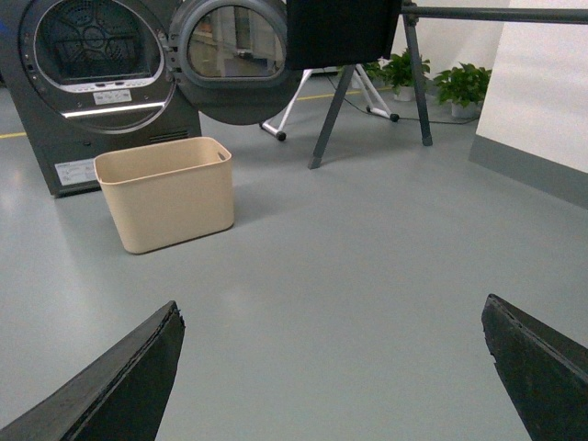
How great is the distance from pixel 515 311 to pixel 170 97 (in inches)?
54.52

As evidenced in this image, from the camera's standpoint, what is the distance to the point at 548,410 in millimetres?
78

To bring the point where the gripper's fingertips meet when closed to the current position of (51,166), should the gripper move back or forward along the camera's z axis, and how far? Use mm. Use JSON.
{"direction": "forward", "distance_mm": 1137}

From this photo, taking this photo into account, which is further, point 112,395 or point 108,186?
point 108,186

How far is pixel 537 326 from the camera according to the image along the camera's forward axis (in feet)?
0.276

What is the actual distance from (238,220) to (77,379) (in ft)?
3.912

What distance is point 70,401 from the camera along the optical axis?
0.065m

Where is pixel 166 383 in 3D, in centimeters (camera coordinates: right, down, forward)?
(-3.2, 3.9, 9.0)

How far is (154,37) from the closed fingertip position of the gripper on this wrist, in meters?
1.340

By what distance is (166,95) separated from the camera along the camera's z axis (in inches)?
50.92

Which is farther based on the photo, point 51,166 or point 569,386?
point 51,166

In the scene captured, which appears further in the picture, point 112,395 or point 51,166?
point 51,166

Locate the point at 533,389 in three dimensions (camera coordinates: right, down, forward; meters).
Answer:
(0.054, 0.037, 0.081)

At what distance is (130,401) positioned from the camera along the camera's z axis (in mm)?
74

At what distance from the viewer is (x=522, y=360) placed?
84 mm

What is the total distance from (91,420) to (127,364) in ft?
0.041

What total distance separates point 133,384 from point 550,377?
0.087 m

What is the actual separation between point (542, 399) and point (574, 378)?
1.2cm

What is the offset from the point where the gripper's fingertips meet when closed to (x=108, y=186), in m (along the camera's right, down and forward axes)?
(-0.490, -0.124, 0.845)

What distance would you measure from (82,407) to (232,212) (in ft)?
3.698

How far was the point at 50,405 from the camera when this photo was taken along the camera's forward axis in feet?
0.213

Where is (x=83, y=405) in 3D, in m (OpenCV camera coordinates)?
(-0.037, 0.032, 0.064)

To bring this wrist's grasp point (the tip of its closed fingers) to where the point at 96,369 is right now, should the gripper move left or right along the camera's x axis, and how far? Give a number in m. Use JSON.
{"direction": "left", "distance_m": 0.048}

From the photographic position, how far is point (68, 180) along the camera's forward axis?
128.0 centimetres

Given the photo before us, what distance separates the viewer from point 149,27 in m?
1.153
